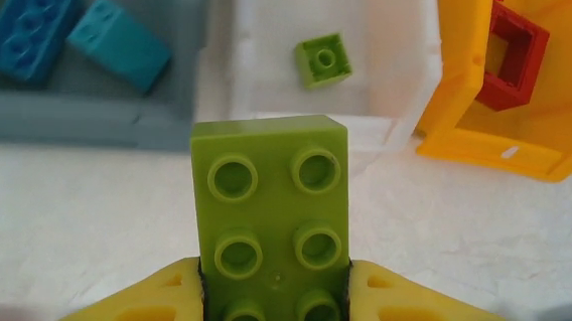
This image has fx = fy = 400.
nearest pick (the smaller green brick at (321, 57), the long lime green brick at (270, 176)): the long lime green brick
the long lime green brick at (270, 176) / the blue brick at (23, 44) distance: 228 millimeters
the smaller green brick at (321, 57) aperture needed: 35 millimeters
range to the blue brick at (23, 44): 237 millimeters
